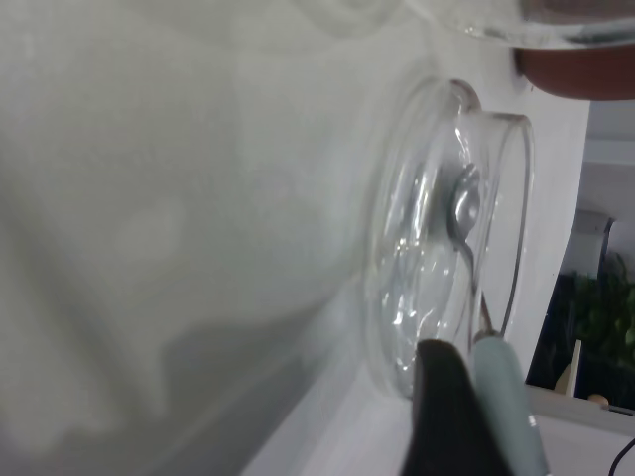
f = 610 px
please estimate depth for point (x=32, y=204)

~0.063 m.

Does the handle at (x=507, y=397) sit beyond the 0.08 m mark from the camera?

Yes.

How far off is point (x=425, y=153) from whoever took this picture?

~0.177 m.

